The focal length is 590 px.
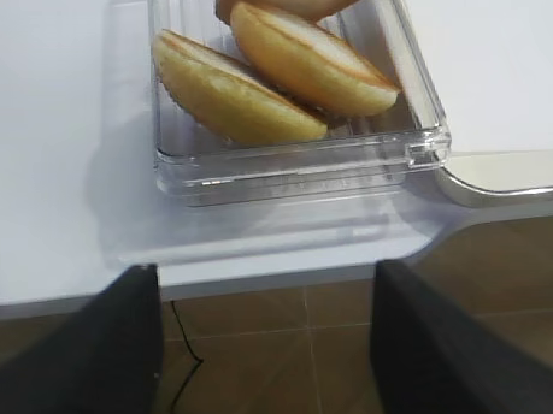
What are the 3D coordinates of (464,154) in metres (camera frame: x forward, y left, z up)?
(0.333, -0.105, 0.029)

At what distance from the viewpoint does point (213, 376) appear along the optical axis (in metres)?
1.065

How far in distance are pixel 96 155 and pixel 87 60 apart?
3.47 inches

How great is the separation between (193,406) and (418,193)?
0.828 meters

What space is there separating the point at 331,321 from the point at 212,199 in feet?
2.755

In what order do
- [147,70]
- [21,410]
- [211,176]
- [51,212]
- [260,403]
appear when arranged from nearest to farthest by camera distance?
[21,410], [211,176], [51,212], [147,70], [260,403]

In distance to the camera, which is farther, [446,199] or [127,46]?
[127,46]

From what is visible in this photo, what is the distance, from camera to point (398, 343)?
10.3 cm

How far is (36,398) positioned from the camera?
0.069 m

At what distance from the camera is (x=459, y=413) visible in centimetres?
7.6

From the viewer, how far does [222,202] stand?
317mm

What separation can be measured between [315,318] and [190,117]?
2.750ft

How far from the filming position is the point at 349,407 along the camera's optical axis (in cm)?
102.7

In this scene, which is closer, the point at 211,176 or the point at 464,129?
the point at 211,176

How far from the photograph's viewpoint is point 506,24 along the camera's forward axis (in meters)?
0.400

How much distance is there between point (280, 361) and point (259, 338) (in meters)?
0.058

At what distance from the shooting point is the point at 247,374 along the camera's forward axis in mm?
1063

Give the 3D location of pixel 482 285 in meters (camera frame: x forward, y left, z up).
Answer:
(1.145, -0.392, -0.150)

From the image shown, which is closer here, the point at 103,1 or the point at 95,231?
the point at 95,231

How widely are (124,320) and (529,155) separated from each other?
0.950ft

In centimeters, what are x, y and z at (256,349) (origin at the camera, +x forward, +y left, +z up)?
(108.9, 3.8, -26.2)

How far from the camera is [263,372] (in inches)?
42.01

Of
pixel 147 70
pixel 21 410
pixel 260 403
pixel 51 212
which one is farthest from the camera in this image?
pixel 260 403
